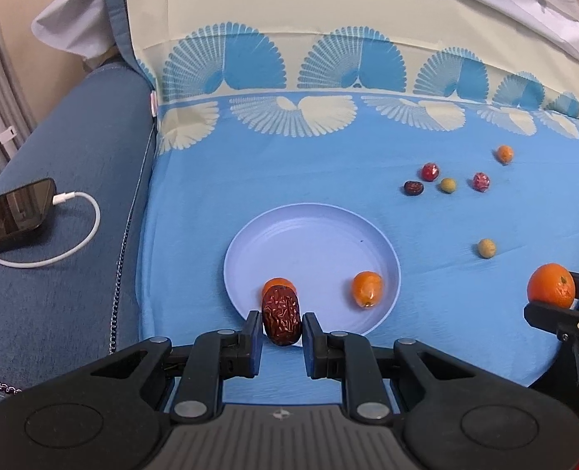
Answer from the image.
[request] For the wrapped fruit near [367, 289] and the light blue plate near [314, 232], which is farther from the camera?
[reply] The light blue plate
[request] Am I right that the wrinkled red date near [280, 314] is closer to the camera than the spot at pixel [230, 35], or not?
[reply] Yep
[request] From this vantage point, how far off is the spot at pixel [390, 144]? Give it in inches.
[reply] 21.8 inches
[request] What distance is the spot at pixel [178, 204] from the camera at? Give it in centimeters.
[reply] 44.1 centimeters
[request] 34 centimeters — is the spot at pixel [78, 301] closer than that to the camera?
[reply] Yep
